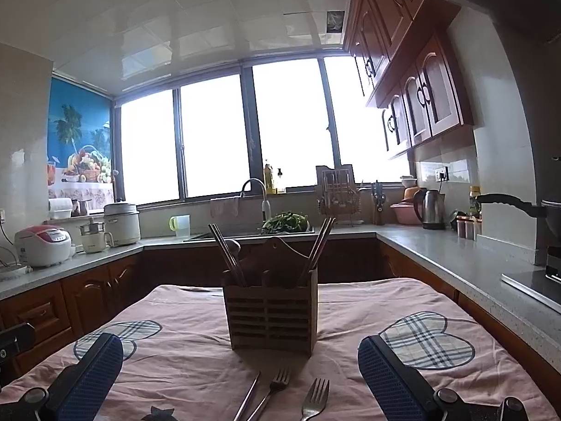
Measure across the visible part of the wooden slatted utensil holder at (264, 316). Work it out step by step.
Actual size ≈ 14.8 cm
Edge pixels: (226, 311), (317, 311)
Size in pixels = 317 - 226 = 91 px
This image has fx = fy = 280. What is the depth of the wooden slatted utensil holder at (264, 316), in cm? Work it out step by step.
Depth = focal length × actual size / size in pixels = 280 × 14.8 / 91 = 45.5 cm
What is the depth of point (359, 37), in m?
1.38
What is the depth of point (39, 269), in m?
1.18
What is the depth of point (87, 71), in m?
1.73
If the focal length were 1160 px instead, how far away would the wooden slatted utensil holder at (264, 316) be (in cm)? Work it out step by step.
Depth = focal length × actual size / size in pixels = 1160 × 14.8 / 91 = 188.7 cm
